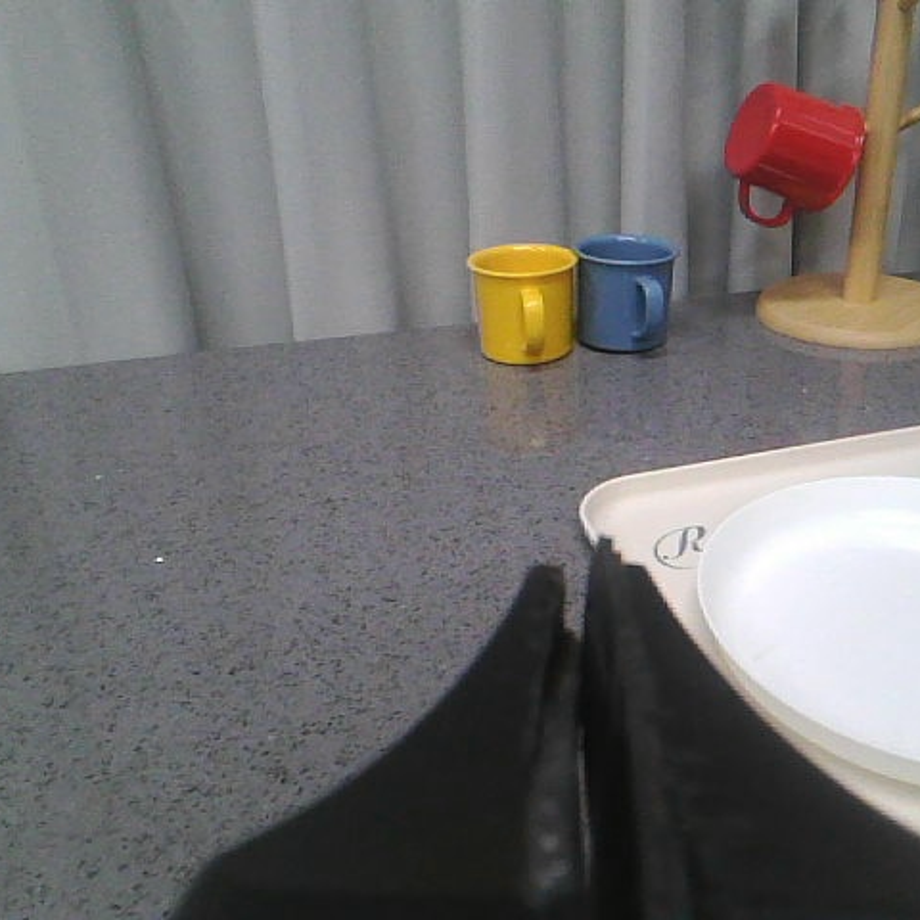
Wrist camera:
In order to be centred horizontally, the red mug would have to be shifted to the left.
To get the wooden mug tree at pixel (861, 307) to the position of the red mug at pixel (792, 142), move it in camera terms 0.071 m to the left, 0.098 m up and 0.090 m back.
